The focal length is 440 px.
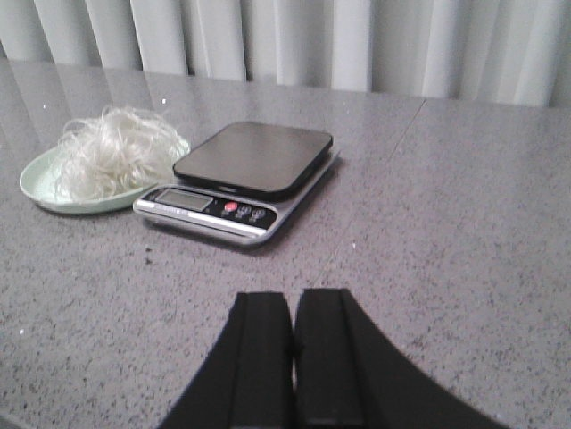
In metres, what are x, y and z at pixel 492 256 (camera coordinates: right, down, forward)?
(0.172, 0.043, 0.363)

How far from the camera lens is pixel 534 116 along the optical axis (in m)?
0.604

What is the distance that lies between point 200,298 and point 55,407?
11.4 centimetres

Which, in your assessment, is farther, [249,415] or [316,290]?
[316,290]

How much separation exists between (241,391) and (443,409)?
3.2cm

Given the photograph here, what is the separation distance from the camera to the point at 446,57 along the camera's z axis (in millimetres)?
661

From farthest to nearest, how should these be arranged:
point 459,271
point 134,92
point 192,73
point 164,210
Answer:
point 192,73, point 134,92, point 164,210, point 459,271

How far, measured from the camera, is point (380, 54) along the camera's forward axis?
0.712m

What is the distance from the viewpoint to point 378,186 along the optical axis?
46.8 centimetres

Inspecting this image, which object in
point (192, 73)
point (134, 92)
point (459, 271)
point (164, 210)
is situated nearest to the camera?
point (459, 271)

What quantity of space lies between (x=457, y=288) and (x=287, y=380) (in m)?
0.290

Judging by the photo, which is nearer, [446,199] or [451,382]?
[451,382]

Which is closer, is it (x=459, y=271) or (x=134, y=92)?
(x=459, y=271)

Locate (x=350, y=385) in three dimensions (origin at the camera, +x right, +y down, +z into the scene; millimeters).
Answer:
(12, 31, 76)

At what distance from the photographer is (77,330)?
1.046 feet

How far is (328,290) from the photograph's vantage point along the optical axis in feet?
0.353

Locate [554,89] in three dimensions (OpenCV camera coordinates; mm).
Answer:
(387, -163, 631)

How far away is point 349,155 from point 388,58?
0.874 ft

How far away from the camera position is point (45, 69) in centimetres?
97.2

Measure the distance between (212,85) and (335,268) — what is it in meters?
0.556

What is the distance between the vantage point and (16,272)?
1.241 feet

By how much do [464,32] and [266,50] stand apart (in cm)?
33.2

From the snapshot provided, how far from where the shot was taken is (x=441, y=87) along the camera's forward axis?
2.251 feet
